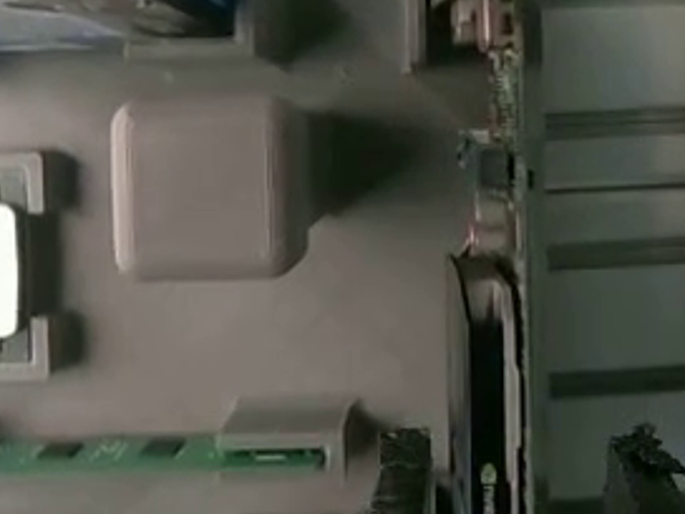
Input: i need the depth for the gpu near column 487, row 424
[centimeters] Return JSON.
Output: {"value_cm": 22.4}
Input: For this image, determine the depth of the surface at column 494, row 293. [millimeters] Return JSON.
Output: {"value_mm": 223}
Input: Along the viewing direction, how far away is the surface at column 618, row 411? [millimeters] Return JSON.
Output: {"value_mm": 304}
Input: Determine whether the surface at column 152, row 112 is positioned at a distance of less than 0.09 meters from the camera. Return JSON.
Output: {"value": false}
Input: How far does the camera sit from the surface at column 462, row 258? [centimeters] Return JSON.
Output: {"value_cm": 23.9}
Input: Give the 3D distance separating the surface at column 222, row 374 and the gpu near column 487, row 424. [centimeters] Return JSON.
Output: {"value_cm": 10.9}
